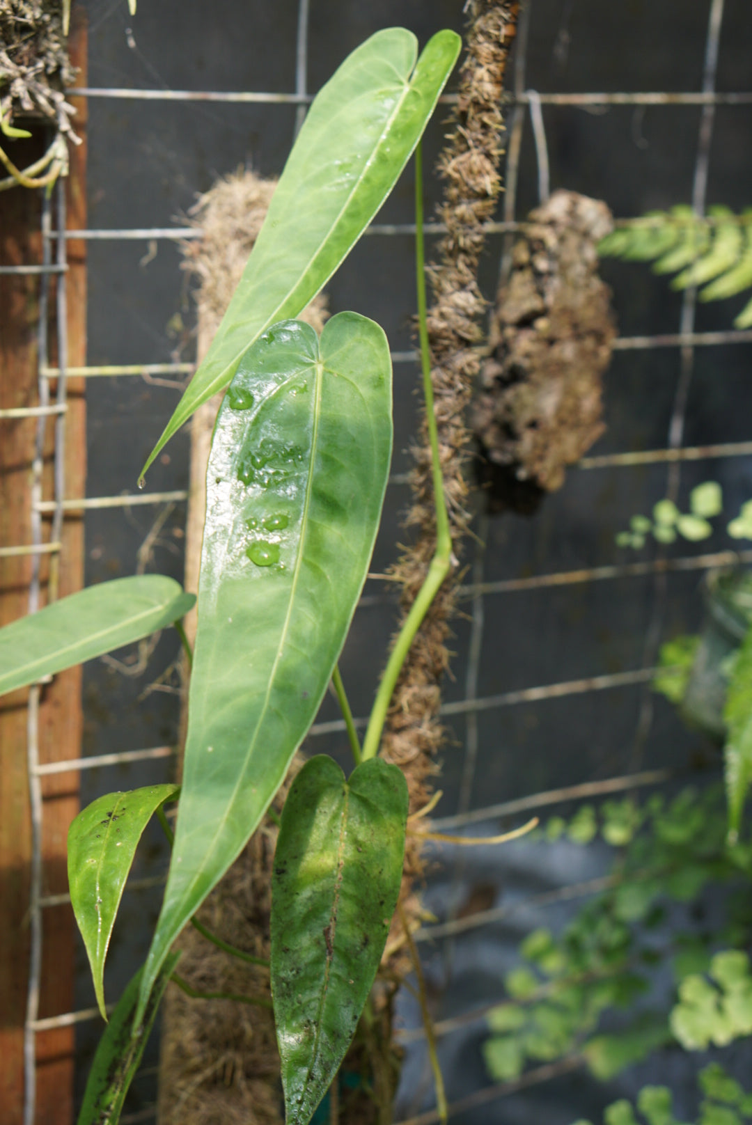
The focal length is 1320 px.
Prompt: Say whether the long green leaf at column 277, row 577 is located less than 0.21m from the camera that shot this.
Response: No

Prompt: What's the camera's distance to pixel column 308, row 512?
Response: 0.422m or so.

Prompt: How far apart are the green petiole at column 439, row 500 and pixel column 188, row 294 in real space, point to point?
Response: I get 0.196m.

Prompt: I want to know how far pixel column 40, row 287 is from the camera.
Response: Pixel column 40, row 287 sits about 0.616m away.

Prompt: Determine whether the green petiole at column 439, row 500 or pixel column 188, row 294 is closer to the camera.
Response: The green petiole at column 439, row 500 is closest.

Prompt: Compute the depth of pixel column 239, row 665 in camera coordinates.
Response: Roughly 0.396m from the viewpoint.

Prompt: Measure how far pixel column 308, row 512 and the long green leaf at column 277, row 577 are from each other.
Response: 0.025m or so.

